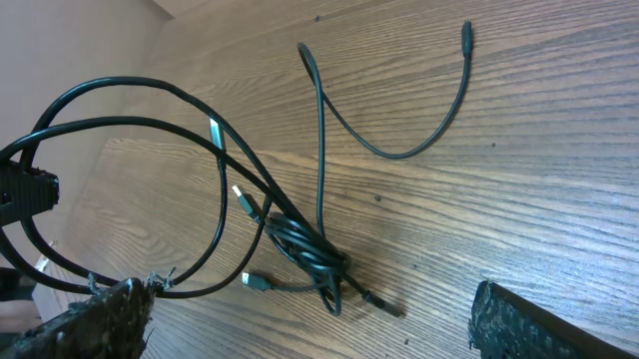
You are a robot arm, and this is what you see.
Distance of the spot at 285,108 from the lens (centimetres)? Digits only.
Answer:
43.2
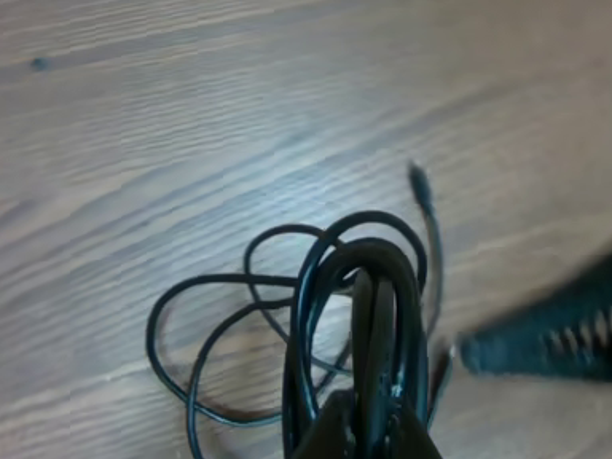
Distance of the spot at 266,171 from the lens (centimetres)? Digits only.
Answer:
37.1
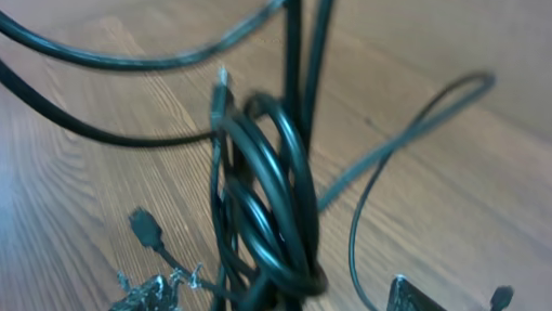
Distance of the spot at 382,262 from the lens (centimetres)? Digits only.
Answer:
34.8
